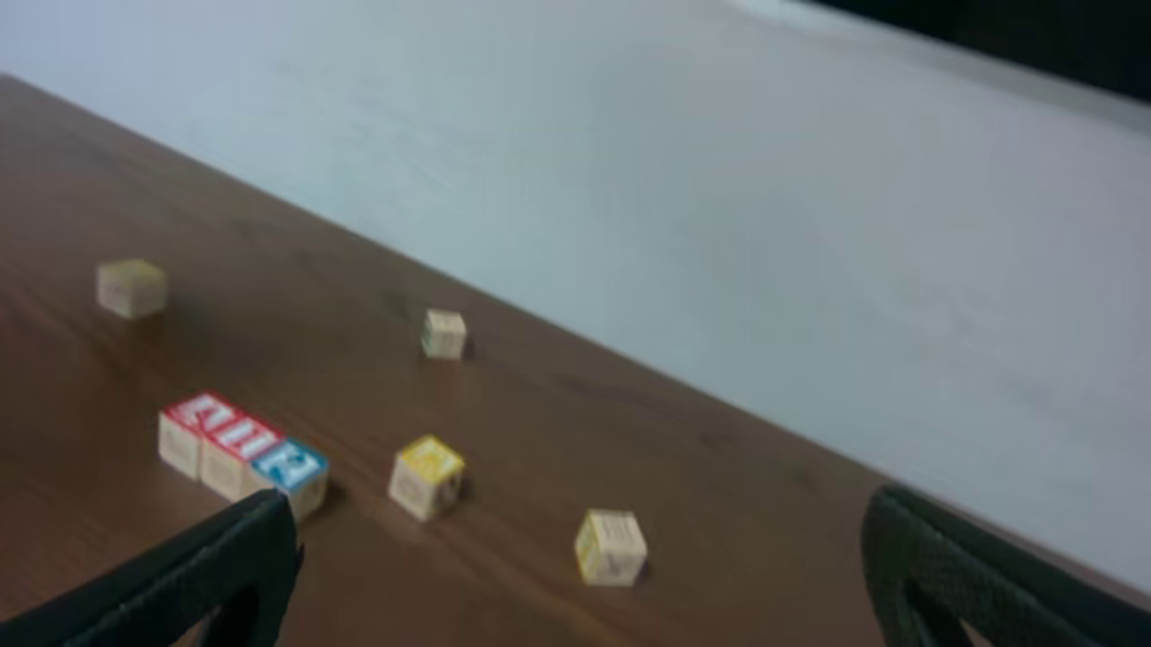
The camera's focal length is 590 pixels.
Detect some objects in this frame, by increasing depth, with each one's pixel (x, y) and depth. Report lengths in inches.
1. wooden letter block: [227, 453]; 11.9 in
2. wooden letter block: [292, 468]; 12.2 in
3. wooden letter block: [184, 426]; 12.2 in
4. wooden letter block: [610, 547]; 13.2 in
5. wooden letter block: [427, 475]; 13.3 in
6. wooden letter block: [132, 290]; 16.2 in
7. wooden letter block: [445, 335]; 19.7 in

